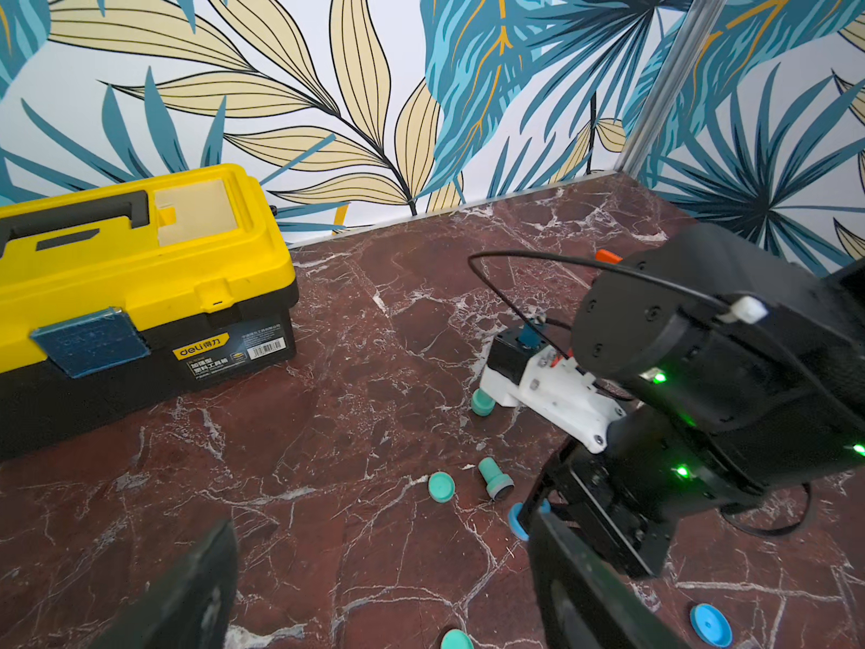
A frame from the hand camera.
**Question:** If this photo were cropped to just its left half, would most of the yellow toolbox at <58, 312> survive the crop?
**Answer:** Yes

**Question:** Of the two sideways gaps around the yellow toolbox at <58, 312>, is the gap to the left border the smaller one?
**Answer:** Yes

